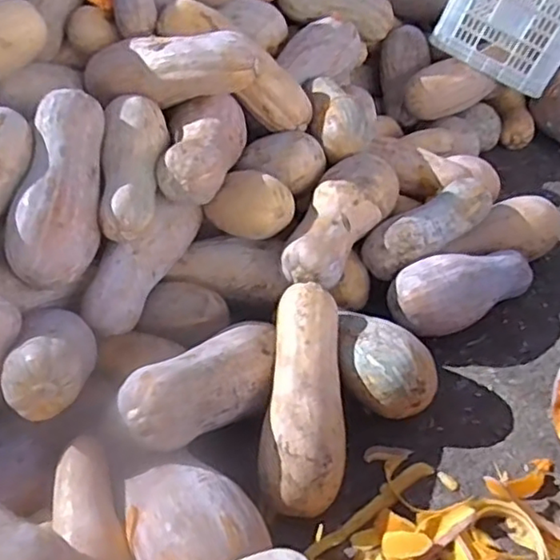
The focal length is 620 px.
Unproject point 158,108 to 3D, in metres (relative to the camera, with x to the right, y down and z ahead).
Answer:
(-0.269, -0.379, 1.378)

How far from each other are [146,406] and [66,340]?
0.202m

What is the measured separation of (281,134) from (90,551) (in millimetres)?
965

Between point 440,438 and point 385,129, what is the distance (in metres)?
0.985

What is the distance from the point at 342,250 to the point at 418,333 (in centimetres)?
23.0

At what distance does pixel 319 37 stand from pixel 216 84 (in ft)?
1.431

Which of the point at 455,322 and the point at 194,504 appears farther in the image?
the point at 455,322

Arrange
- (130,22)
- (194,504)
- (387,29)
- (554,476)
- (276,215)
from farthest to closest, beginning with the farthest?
1. (387,29)
2. (130,22)
3. (276,215)
4. (554,476)
5. (194,504)

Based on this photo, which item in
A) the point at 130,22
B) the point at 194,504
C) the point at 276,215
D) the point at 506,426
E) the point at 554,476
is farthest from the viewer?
the point at 130,22

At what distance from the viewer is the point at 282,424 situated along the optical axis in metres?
1.025

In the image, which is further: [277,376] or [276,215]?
[276,215]

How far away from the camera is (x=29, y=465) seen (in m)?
1.020

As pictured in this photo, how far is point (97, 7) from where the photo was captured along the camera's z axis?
1507 mm

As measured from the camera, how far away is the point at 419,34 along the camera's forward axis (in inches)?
74.75

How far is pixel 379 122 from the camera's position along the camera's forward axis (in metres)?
1.803

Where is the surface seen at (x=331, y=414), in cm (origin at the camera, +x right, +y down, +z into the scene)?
(8.8, 22.7, 105.4)

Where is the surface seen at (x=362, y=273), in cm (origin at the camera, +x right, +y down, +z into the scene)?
(18.0, -1.5, 136.2)

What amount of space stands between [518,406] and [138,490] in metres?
0.722

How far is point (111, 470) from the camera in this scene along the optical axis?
1061 millimetres

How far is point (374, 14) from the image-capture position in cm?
185.0

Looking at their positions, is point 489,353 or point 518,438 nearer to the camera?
point 518,438

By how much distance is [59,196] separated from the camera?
1.150 metres

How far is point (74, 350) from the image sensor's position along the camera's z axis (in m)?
1.052
